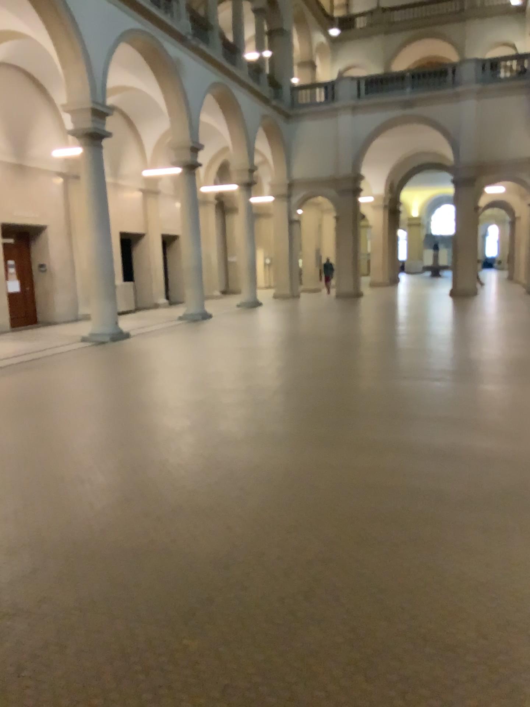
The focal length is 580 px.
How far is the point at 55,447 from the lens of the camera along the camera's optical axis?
4.82 meters

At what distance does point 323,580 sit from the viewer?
2803 millimetres

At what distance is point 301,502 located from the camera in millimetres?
3701

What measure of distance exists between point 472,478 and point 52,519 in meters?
2.76

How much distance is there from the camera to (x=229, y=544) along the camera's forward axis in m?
3.18

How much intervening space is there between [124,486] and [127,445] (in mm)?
851

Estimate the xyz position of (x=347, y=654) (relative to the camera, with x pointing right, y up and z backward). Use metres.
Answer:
(0.33, -1.21, -2.28)

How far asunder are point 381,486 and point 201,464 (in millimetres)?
1349

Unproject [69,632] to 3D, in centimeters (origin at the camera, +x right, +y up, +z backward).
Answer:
(-82, -121, -246)

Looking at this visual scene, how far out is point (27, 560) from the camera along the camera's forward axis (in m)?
3.08

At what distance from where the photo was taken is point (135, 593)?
8.98 ft

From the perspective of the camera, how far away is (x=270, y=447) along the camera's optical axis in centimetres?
473

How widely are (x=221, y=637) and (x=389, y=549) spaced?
108 centimetres

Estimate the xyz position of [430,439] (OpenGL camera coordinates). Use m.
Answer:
(1.38, -0.77, -4.82)

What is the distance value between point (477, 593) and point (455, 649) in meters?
0.43

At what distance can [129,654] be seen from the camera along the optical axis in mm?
2324

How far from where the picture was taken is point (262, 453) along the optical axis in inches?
182
